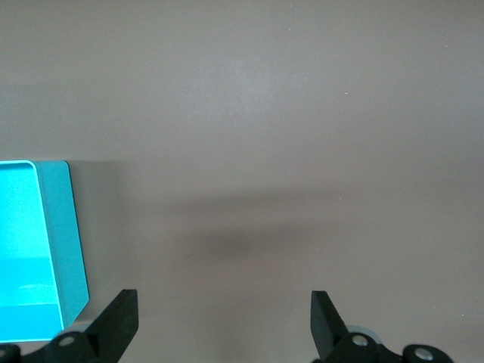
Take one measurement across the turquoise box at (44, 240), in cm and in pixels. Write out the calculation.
Actual size ≈ 32.5 cm
Opposite edges: (44, 161), (44, 339)
Size in the image = 339 - 161 = 178 px
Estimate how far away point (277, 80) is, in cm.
53.2
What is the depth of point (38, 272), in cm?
60.4
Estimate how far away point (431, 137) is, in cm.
55.0
